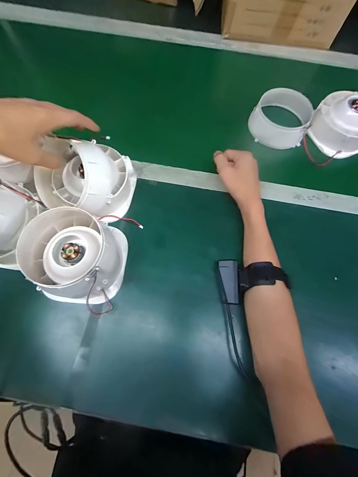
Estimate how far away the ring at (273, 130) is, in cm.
50.7
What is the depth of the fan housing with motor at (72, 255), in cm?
35.5
